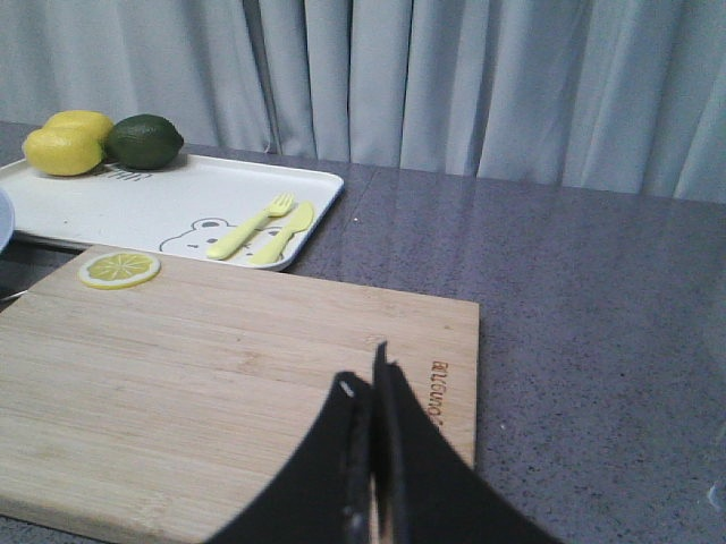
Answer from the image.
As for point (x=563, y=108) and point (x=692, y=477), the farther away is point (x=563, y=108).
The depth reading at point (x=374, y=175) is 755 mm.
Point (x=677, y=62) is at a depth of 668 mm.
